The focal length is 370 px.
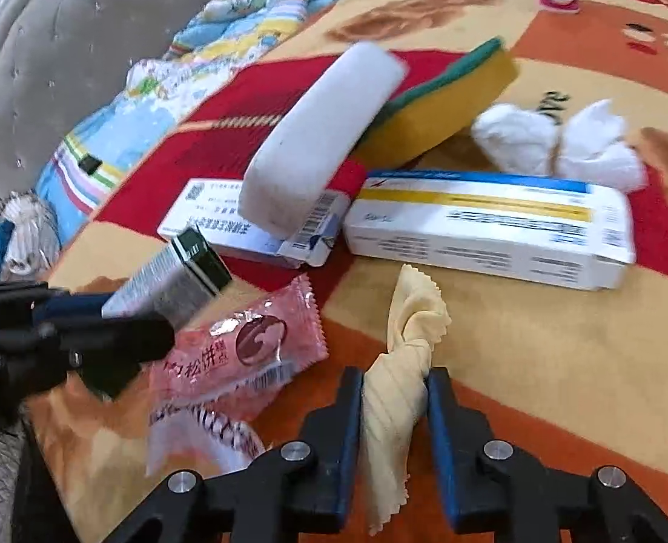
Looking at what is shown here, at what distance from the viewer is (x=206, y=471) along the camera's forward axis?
136 mm

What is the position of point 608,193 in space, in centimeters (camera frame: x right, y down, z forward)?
(11.9, -3.6, 12.9)

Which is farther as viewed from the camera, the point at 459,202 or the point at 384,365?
the point at 459,202

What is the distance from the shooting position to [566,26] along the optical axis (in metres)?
0.265

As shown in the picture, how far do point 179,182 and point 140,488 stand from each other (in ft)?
0.764

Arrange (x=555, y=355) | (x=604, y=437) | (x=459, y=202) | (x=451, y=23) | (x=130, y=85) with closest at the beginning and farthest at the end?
1. (x=604, y=437)
2. (x=555, y=355)
3. (x=459, y=202)
4. (x=451, y=23)
5. (x=130, y=85)

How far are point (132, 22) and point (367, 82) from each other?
119.3cm

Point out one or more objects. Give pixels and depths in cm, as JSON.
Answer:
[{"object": "pink wrapper", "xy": [244, 346], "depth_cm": 15.7}, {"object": "yellow cloth", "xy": [401, 370], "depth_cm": 10.7}, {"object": "blanket", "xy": [656, 351], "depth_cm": 10.3}]

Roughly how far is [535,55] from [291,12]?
63.6 cm

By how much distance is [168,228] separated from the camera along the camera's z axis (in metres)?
0.223

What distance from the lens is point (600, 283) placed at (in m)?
0.123

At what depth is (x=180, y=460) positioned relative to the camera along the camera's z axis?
144 mm

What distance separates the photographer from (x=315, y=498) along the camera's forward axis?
0.066 m

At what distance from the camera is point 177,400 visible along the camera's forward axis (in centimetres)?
15.0

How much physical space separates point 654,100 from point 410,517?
0.303 meters

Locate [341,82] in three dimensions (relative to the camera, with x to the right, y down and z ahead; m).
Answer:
(0.001, -0.075, 0.136)

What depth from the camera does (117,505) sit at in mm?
144

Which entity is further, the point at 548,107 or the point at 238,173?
the point at 238,173
